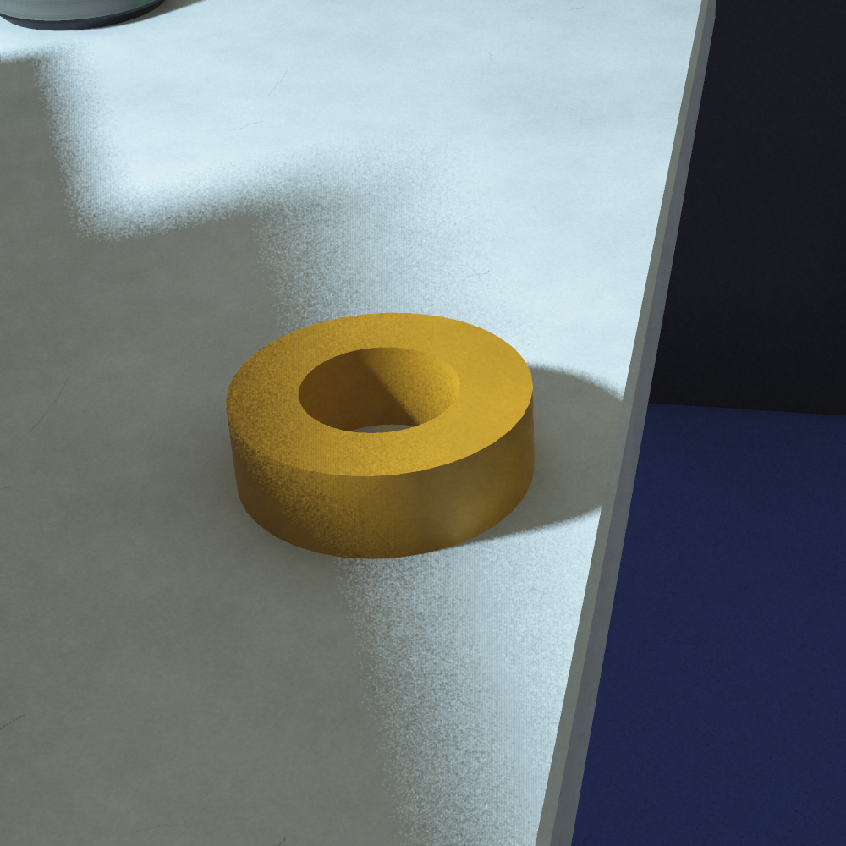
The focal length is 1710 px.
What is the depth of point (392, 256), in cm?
42.5
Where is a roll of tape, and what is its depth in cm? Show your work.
Position in the image: (381, 473)
Opposite edges: (231, 443), (533, 427)
Span in the image = √((533 - 231)² + (443 - 427)²) = 302 px
True span ≈ 5.8 cm
Depth = focal length · true span / span in the image = 1710 · 5.8 / 302 = 32.8 cm
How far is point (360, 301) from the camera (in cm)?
40.7
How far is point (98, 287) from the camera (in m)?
0.420
